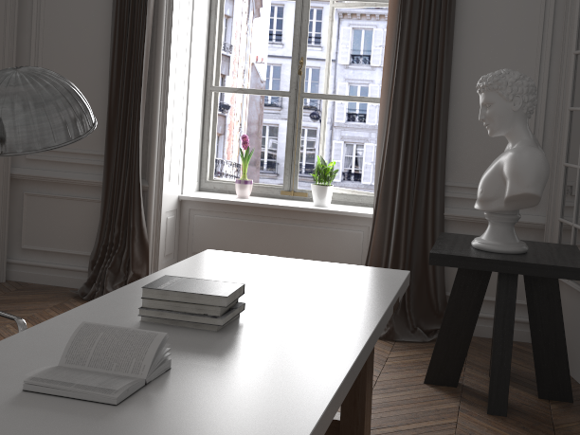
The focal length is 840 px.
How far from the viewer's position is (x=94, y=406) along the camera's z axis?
1828 millimetres

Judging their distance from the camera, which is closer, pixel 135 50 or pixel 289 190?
pixel 135 50

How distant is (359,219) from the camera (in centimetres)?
591

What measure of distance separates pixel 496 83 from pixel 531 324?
48.9 inches

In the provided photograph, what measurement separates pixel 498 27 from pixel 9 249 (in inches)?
149

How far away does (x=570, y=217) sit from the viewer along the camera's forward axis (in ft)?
15.8

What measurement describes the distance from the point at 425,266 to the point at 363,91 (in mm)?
4012

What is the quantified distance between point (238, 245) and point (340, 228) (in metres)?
0.77

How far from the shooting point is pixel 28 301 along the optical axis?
5.65 metres

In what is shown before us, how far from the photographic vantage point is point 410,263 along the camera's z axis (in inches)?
209

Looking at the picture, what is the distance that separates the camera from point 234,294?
2506 mm

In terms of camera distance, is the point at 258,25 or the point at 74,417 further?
the point at 258,25

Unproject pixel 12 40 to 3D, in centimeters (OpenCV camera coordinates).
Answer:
(-193, -124, 591)

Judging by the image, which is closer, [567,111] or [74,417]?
[74,417]

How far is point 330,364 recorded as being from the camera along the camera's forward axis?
7.21ft

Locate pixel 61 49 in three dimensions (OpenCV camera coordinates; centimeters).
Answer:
(-161, -118, 595)

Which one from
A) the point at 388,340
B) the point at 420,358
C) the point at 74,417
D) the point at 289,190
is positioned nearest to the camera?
the point at 74,417

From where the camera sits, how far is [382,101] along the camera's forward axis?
5.32m

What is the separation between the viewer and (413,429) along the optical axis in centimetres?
379

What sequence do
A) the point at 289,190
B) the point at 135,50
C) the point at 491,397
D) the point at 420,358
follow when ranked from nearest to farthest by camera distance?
the point at 491,397 → the point at 420,358 → the point at 135,50 → the point at 289,190

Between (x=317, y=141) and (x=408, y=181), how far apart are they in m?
3.97

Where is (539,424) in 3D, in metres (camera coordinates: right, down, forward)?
(1.18, 0.97, 3.94)

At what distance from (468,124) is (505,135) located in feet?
3.82
